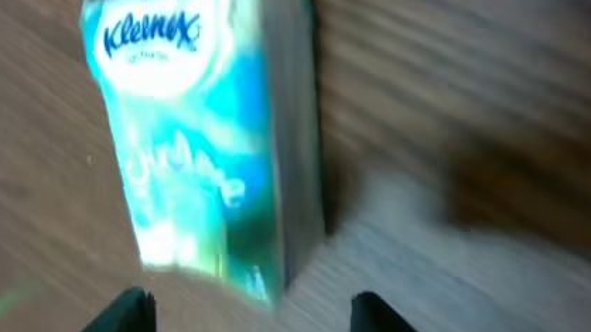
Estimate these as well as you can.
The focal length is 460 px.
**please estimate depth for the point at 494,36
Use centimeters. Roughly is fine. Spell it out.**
nine centimetres

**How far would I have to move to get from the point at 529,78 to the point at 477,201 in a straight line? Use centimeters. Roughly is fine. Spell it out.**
three centimetres

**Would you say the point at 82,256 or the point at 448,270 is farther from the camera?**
the point at 82,256

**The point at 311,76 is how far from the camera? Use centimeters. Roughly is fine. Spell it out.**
eleven centimetres

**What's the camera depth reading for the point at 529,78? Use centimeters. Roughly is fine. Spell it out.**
nine centimetres

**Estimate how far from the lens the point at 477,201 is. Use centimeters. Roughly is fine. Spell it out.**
ten centimetres

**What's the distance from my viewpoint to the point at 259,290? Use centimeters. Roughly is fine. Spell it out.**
ten centimetres

